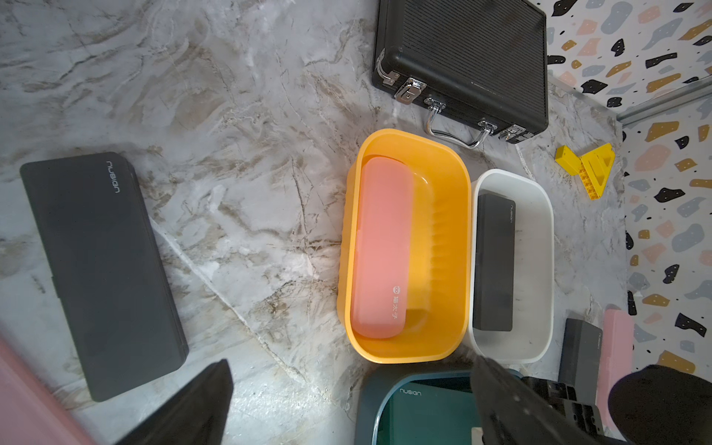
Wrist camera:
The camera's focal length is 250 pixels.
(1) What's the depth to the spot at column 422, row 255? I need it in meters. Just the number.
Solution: 0.363
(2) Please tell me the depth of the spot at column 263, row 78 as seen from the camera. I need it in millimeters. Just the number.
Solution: 303
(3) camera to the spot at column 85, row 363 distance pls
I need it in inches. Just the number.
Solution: 8.1
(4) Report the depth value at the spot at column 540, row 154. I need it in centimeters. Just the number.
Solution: 49.2
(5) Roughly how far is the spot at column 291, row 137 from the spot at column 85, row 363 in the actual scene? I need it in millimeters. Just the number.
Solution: 276
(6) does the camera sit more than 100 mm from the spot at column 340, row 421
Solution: yes
